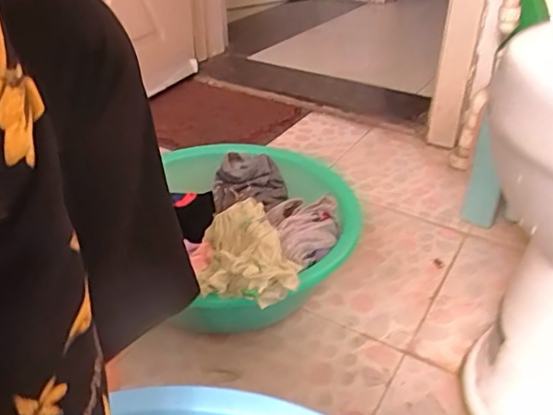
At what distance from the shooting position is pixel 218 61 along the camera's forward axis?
1.581m

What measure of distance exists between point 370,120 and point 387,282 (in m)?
0.535

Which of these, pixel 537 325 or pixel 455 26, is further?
pixel 455 26

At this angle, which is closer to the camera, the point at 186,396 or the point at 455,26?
the point at 186,396

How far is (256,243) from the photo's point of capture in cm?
59.2

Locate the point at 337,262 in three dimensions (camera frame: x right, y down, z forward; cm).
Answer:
(7.7, 7.0, 66.3)

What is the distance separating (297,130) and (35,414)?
997 mm

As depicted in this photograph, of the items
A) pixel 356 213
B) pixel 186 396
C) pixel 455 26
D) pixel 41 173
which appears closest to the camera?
pixel 41 173

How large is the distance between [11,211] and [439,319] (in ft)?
2.041

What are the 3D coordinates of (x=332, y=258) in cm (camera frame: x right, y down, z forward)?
(7.1, 6.4, 66.3)

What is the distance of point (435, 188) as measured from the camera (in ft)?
3.256

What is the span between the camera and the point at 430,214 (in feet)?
3.070

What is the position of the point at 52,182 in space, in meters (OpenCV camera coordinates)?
(-0.106, -0.012, 0.252)

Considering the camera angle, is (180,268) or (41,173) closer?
(41,173)

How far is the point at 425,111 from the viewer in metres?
1.165

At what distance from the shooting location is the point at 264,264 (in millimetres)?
562

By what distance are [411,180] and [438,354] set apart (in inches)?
16.30

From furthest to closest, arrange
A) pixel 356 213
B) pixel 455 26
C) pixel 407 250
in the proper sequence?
pixel 455 26 > pixel 407 250 > pixel 356 213

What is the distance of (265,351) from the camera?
69.7cm

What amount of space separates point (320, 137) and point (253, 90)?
0.316 meters

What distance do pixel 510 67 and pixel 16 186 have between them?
0.365m

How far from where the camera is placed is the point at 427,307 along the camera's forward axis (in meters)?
0.740

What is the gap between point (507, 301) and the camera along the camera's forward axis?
0.546 meters
